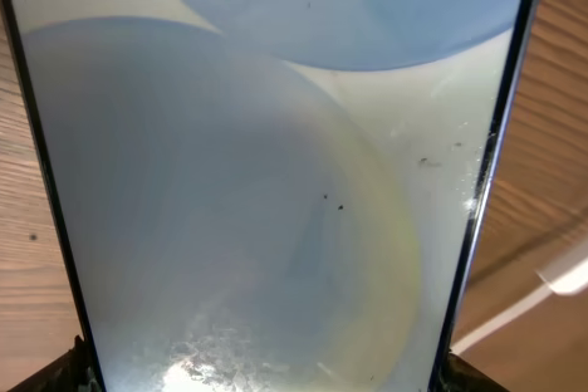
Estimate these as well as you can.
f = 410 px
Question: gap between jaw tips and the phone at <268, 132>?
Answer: 5.7 cm.

